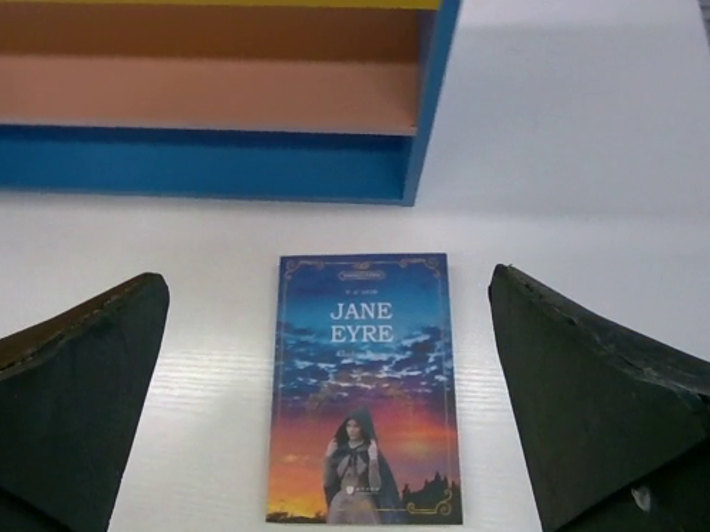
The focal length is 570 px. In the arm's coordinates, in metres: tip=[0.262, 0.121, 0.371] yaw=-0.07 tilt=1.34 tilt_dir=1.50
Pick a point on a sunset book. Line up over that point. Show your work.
Sunset book: at (364, 424)
Spot straight below the gripper: (356, 422)
Gap right in the image ≈ 0.006 m
Gap up in the image ≈ -0.002 m
Image right, in the arm's axes = (cos(yaw), sin(yaw)) = (cos(-0.07), sin(-0.07)) = (0.998, -0.070)
Image up, in the arm's axes = (-sin(yaw), cos(yaw)) = (0.070, 0.998)
Move = gap right · image right + gap up · image up = 0.006 · (0.998, -0.070) + (-0.002) · (0.070, 0.998) = (0.006, -0.002) m
New position = tip + move = (0.262, 0.121) + (0.006, -0.002) = (0.268, 0.119) m
Distance to move = √(0.006² + (-0.002)²) = 0.006 m
Already lined up (within 0.02 m)? 0.006 < 0.02, so yes
